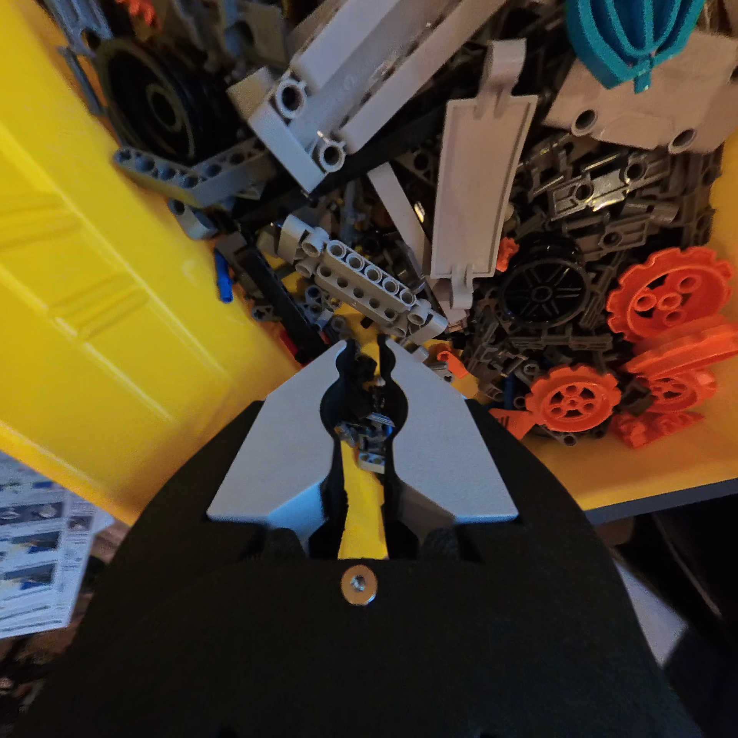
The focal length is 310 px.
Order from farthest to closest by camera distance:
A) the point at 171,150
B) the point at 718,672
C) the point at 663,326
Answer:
the point at 718,672 → the point at 663,326 → the point at 171,150

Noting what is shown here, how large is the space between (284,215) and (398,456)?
95 millimetres

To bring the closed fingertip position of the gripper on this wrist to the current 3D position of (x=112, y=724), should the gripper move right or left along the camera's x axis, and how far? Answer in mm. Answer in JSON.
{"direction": "left", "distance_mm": 31}

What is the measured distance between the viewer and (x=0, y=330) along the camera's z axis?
2.54 inches

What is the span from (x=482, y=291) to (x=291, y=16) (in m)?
0.10

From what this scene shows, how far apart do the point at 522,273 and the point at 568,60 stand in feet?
0.19

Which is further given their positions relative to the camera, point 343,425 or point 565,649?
point 343,425

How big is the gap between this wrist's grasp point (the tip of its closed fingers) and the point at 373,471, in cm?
8.8

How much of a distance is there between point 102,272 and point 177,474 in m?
0.06

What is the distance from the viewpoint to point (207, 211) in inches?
4.74

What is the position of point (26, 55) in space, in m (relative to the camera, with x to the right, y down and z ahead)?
(-0.093, -0.085, 0.084)

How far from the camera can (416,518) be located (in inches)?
2.74

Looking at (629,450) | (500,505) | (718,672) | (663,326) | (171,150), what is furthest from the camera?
(718,672)

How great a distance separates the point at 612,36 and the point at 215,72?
0.10 meters

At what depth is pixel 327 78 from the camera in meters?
0.08

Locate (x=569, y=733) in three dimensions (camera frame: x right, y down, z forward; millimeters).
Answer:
(24, 44, 37)

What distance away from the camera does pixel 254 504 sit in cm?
6.7

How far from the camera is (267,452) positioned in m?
0.08

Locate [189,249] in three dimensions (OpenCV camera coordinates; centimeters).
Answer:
(-6.8, -4.5, 11.8)

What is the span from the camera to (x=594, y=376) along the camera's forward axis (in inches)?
5.56

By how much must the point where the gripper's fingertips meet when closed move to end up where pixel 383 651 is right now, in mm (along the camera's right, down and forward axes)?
(3, 54, -110)

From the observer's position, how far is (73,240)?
0.270 ft

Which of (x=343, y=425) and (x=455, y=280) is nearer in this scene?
(x=455, y=280)

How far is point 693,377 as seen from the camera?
0.14 metres

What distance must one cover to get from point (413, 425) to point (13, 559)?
1.11 meters

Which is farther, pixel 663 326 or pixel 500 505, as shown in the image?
pixel 663 326

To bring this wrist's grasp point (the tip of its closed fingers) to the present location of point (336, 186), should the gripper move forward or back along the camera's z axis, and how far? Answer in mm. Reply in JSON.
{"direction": "back", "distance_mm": 50}
